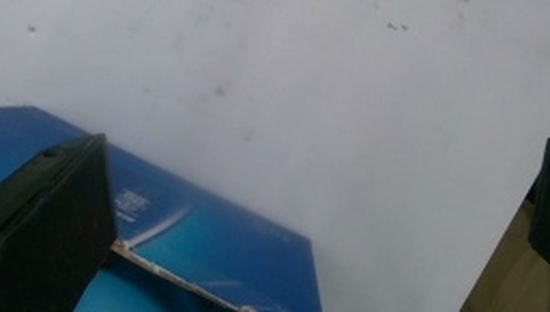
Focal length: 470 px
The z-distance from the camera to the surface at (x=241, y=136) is 37.1 cm.
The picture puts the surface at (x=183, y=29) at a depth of 35.8 cm.
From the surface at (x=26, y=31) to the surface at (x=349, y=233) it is 30.1 cm.
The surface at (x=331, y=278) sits 38.8 cm from the camera.
